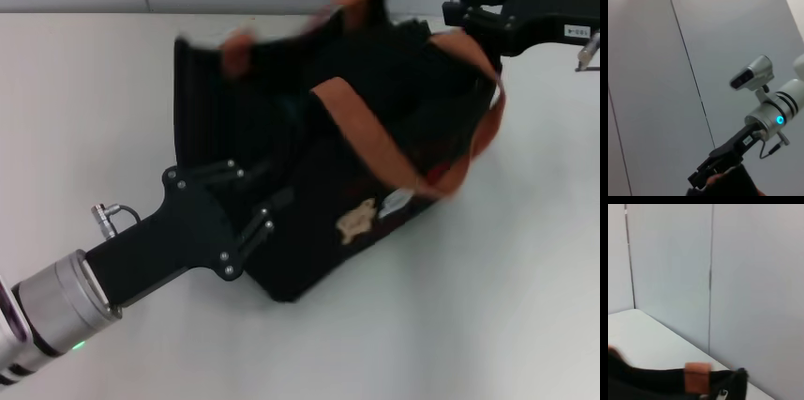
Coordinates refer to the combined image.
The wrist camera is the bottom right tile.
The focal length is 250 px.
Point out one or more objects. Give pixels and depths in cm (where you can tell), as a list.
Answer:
- pale panelled wall (751, 285): 48.1 cm
- zipper (722, 392)

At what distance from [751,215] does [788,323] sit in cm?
20.3

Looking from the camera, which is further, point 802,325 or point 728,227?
point 728,227

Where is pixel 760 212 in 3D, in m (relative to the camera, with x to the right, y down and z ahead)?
(0.095, -0.154, 0.433)

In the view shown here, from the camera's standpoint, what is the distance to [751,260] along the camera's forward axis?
0.470 m

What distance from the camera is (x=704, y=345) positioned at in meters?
0.638

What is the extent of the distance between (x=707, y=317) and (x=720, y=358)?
0.106m

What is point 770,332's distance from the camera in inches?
18.63

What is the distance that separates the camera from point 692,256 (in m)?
0.598

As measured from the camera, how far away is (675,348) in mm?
639

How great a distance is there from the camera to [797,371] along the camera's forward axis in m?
0.448

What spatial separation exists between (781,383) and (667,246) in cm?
43.6

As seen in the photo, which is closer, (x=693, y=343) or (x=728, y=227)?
(x=728, y=227)

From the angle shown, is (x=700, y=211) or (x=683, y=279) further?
(x=683, y=279)

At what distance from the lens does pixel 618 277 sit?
0.837 metres

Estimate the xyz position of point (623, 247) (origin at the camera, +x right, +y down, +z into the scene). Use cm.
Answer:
(-27.5, -18.1, 82.0)

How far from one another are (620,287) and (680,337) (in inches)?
12.25

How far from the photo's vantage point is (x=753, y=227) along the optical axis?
451 millimetres
